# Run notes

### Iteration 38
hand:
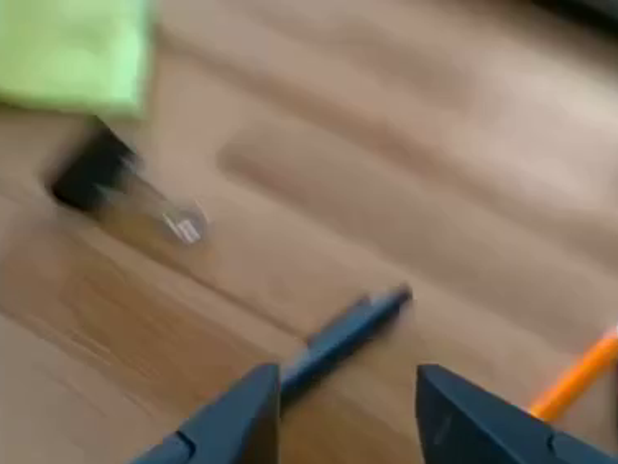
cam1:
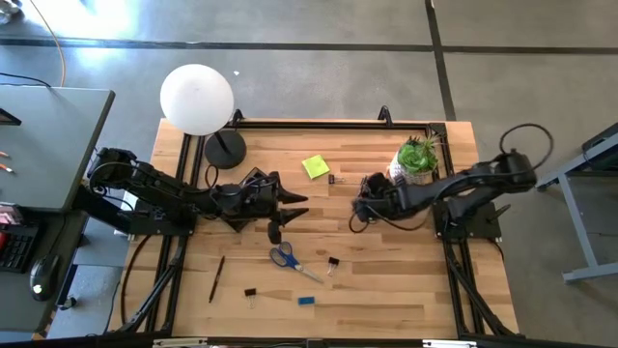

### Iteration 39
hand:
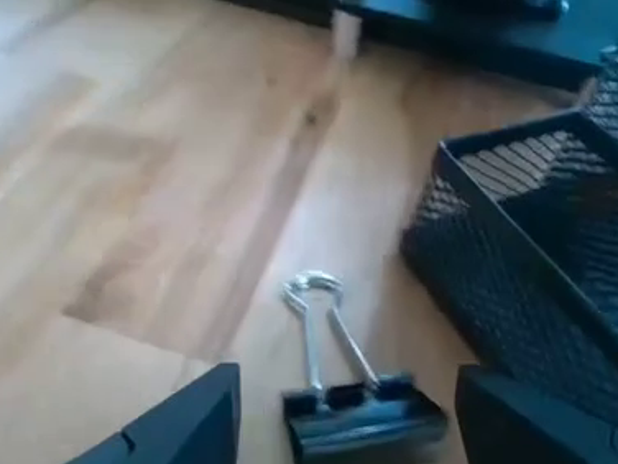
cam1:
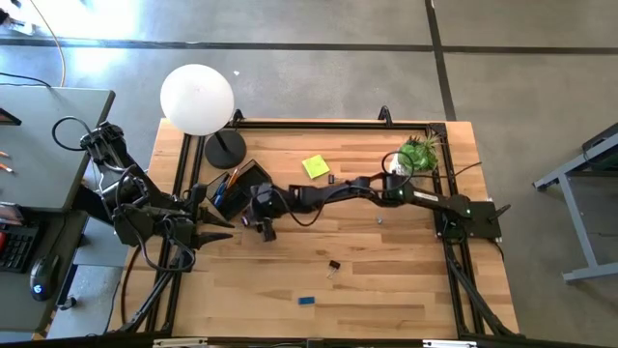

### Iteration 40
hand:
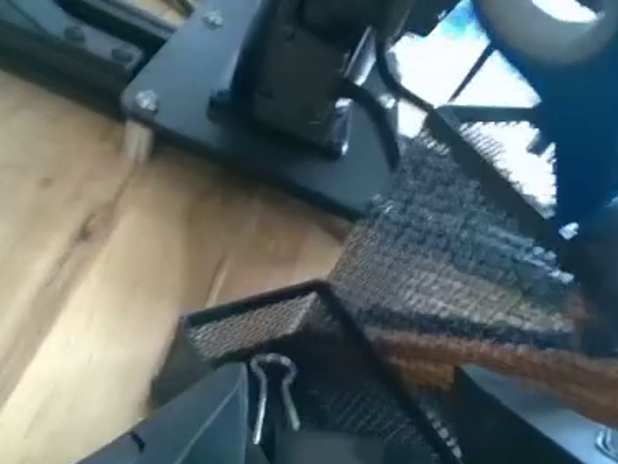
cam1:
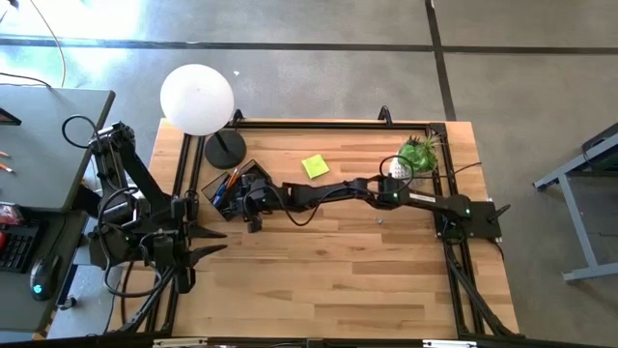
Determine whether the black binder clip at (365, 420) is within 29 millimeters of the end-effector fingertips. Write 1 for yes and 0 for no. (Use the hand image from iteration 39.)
1

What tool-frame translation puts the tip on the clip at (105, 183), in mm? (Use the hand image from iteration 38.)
left: 90 / up: 22 / forward: 118

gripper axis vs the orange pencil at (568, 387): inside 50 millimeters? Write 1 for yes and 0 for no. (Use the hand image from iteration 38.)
0

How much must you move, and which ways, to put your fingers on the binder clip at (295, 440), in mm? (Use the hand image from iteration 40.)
left: 13 / down: 28 / forward: 20

